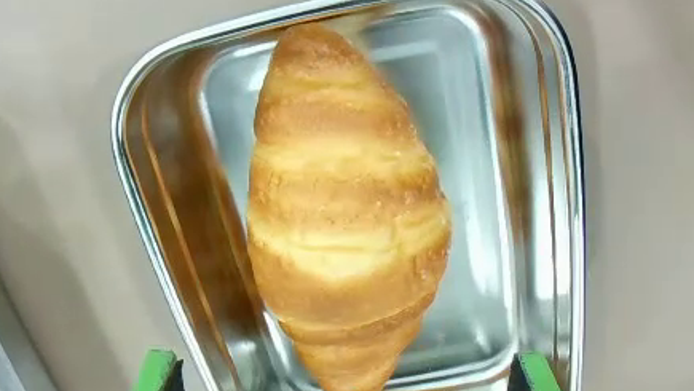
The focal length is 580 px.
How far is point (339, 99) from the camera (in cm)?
16.7
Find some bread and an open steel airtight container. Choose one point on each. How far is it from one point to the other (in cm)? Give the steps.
Bread: pixel (348, 221), depth: about 16.9 cm
Open steel airtight container: pixel (503, 128), depth: about 19.7 cm
Difference in the image plane: about 6.3 cm
Depth difference = 19.7 - 16.9 = 2.8 cm
Total distance = sqrt(difference in the image plane^2 + depth difference^2) = sqrt(6.3^2 + 2.8^2) = 6.9 cm
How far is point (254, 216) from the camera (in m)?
0.178
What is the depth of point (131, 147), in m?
0.154
